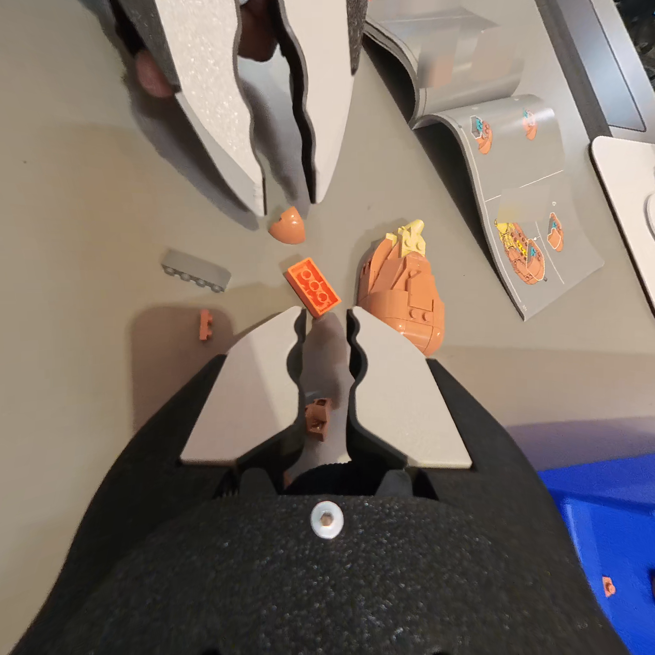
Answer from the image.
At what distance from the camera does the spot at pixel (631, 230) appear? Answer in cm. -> 28 cm
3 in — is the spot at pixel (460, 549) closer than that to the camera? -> yes
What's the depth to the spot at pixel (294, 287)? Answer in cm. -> 16 cm
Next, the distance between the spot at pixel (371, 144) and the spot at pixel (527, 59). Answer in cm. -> 26 cm
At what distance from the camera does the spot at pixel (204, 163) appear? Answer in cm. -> 17 cm
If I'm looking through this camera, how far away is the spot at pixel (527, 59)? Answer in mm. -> 302 mm
